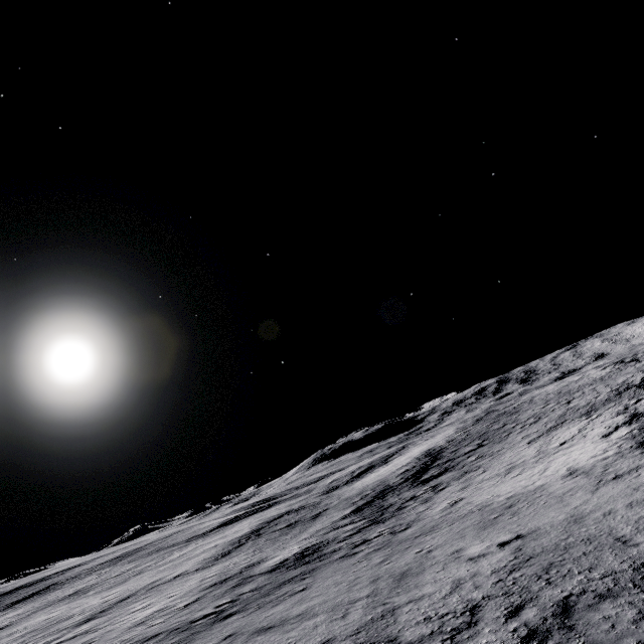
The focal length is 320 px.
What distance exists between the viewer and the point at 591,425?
22906 millimetres

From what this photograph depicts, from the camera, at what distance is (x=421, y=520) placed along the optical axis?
17.7 meters

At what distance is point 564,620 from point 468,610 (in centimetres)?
229

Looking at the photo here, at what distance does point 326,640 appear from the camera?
29.7 feet

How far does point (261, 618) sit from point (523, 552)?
953cm

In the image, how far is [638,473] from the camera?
12.6 meters

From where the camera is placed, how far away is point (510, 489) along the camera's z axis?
1695 cm

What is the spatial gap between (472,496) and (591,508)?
7.98 meters

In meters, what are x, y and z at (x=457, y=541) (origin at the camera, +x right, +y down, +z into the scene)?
(5.40, 8.78, 12.86)

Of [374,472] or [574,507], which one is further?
[374,472]

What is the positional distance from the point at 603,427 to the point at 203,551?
117ft

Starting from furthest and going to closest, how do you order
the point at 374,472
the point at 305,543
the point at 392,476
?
1. the point at 374,472
2. the point at 392,476
3. the point at 305,543

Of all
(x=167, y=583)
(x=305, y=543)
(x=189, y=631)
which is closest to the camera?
(x=189, y=631)

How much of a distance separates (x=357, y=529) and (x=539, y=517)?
39.3 ft

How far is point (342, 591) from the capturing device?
12.0 metres

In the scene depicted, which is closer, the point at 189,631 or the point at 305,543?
the point at 189,631

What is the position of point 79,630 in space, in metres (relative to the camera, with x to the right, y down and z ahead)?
(-14.50, 18.48, 19.30)

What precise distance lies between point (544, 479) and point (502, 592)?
1032cm

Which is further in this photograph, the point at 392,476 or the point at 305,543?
the point at 392,476

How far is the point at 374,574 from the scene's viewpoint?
1255 cm

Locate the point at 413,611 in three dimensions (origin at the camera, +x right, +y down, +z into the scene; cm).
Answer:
(257, 816, 909)

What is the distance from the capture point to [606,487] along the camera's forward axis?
1249 centimetres

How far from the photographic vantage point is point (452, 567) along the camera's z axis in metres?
10.9
